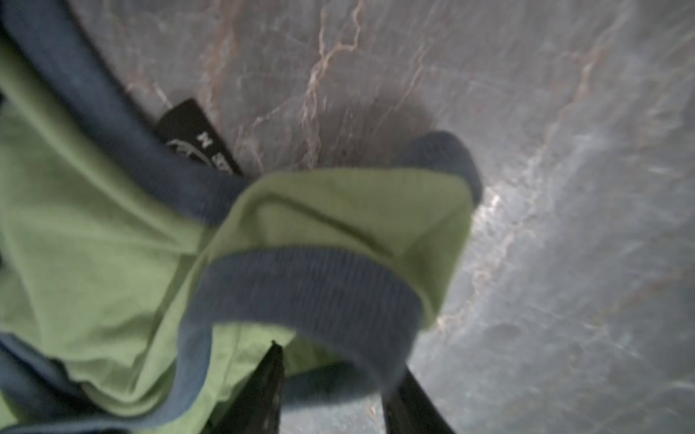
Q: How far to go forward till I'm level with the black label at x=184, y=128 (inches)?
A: Roughly 1.0 in ahead of the tips.
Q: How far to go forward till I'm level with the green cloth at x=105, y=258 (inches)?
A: Roughly 0.6 in ahead of the tips.
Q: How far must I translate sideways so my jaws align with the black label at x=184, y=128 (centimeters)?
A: It's 4.9 cm left.
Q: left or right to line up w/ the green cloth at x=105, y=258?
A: Confirmed: left.
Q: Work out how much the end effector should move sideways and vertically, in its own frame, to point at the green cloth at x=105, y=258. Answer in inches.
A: Shift 3.4 in left and 1.3 in up.
